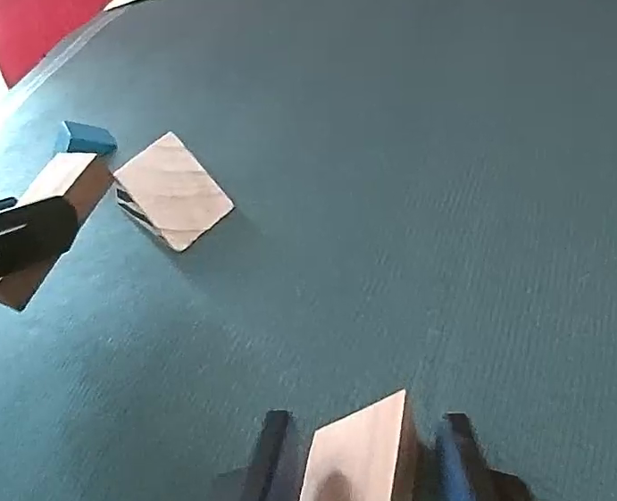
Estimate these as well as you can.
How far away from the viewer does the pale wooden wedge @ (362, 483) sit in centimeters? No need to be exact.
11
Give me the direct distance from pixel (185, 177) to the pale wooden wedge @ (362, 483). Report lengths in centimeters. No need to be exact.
14
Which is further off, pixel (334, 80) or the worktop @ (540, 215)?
pixel (334, 80)
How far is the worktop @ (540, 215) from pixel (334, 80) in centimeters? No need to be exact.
14
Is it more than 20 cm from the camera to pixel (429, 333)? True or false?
False
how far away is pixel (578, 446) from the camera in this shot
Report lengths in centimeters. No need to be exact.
12
